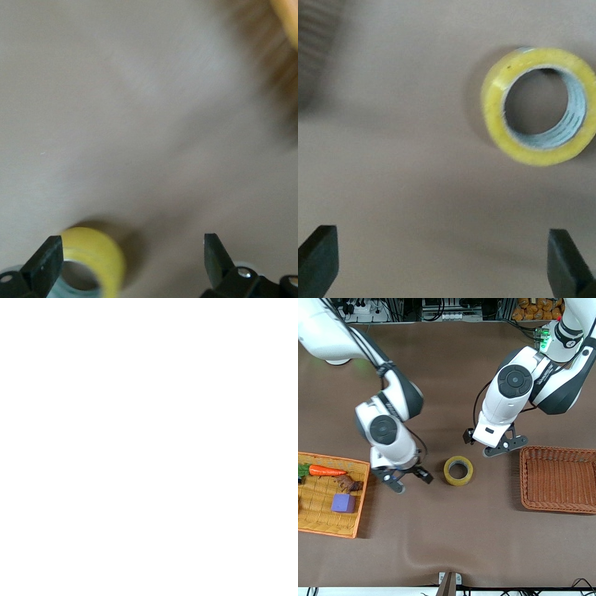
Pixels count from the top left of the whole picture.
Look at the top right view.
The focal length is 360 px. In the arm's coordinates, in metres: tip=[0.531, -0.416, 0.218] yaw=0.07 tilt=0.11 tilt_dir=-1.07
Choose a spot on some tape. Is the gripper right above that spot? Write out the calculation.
Tape: pixel (542, 106)
Spot straight below the gripper: (447, 134)
Error right in the picture ≈ 0.100 m
Error up in the picture ≈ 0.027 m
Picture right, in the arm's axes = (cos(yaw), sin(yaw)) = (cos(0.07), sin(0.07)) = (0.998, 0.070)
Picture up, in the arm's axes = (-sin(yaw), cos(yaw)) = (-0.070, 0.998)
Move = error right × picture right + error up × picture up = 0.100 × (0.998, 0.070) + 0.027 × (-0.070, 0.998) = (0.098, 0.034) m
Goal = tip + move = (0.531, -0.416) + (0.098, 0.034) = (0.629, -0.382) m
Length of the move = √(0.098² + 0.034²) = 0.104 m
Lined up (within 0.02 m)? 0.104 ≥ 0.02, so no
